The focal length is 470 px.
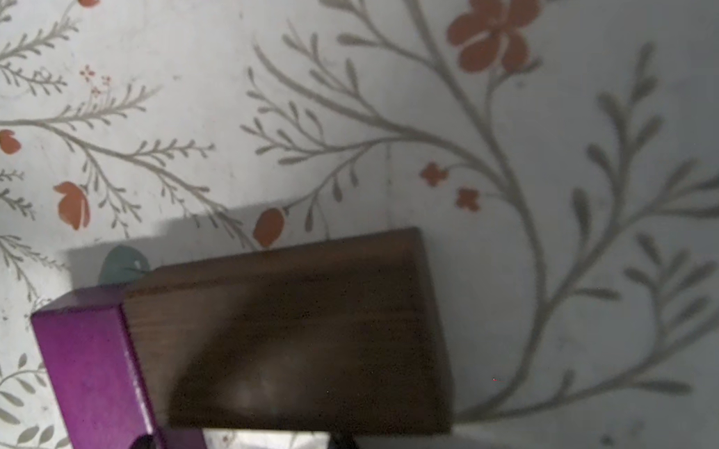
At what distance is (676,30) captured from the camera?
0.245ft

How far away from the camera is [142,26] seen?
0.087 meters

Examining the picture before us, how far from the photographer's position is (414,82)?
0.082 m

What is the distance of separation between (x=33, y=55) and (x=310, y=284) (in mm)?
83

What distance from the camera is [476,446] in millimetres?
98

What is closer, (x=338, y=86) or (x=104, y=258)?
(x=338, y=86)

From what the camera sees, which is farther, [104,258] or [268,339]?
[104,258]

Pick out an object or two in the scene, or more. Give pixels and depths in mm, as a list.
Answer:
- dark brown bar (294, 336): 82 mm

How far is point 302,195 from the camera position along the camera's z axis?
9.1cm

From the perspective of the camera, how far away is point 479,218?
86 mm

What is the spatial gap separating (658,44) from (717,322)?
39 mm

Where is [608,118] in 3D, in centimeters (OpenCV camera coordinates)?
(3.5, -1.5, 7.9)

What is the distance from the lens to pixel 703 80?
76 mm

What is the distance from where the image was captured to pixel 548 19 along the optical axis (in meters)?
0.076

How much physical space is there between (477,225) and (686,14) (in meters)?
0.038

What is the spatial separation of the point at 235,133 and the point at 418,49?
3.7 centimetres

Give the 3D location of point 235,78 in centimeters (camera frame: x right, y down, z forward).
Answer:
(-2.5, -2.7, 8.7)
